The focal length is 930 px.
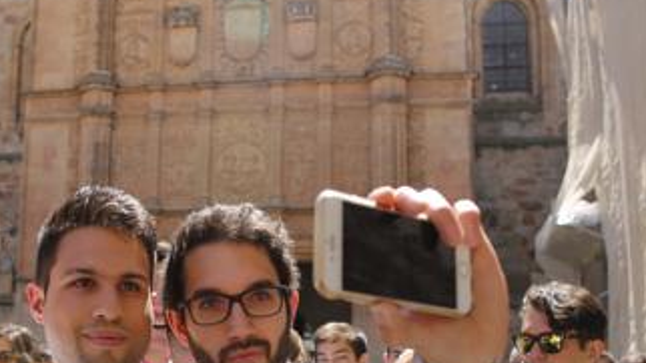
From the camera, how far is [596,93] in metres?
14.0

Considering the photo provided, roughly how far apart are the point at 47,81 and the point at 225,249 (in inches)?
771

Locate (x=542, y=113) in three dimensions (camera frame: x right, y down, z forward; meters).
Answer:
(5.00, -1.56, 22.16)

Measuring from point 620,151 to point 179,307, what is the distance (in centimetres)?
1007

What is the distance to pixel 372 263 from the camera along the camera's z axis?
1.38m

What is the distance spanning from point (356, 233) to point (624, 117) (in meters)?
10.6

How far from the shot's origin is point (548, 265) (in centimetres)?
1576

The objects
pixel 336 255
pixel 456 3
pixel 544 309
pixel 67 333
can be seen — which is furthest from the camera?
pixel 456 3

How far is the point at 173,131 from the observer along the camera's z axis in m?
20.3

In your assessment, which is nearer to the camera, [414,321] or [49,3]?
[414,321]

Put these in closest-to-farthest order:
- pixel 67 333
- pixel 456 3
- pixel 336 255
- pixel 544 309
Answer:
pixel 336 255 → pixel 67 333 → pixel 544 309 → pixel 456 3

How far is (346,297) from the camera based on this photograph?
4.32 feet

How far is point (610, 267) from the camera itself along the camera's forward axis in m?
12.1

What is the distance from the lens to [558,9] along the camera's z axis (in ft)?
54.8

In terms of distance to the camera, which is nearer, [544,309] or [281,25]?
[544,309]

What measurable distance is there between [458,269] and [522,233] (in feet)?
66.9

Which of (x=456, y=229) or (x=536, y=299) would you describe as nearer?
(x=456, y=229)

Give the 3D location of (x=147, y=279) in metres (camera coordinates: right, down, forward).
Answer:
(-0.41, 0.23, 2.17)

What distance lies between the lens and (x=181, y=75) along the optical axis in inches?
810

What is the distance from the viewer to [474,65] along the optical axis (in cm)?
2269

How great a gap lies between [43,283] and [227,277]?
1.46ft

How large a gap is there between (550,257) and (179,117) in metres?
8.76

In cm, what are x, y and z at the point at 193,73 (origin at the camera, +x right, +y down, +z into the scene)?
(-288, -241, 2055)
